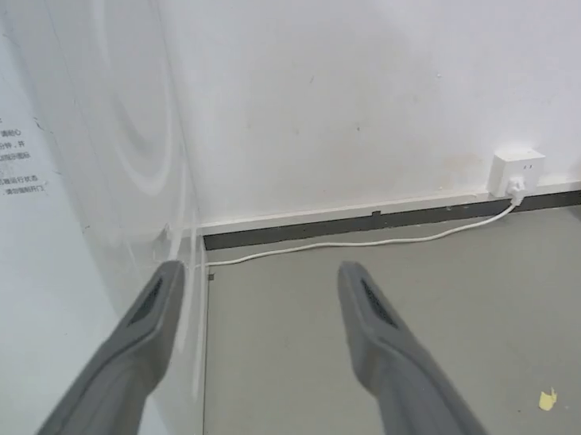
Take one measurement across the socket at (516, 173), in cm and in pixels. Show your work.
Physical size ≈ 11.0 cm
Edges: (490, 173), (541, 173)
Size in the image = 541 - 490 = 51 px
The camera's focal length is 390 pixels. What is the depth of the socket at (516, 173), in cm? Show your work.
Distance from the camera = focal length · physical size / size in the image = 390 · 11.0 / 51 = 84.1 cm
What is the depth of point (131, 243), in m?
0.33
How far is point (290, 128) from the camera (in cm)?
75.1
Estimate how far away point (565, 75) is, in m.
0.73
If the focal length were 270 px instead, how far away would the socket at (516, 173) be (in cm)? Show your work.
Distance from the camera = focal length · physical size / size in the image = 270 · 11.0 / 51 = 58.2 cm
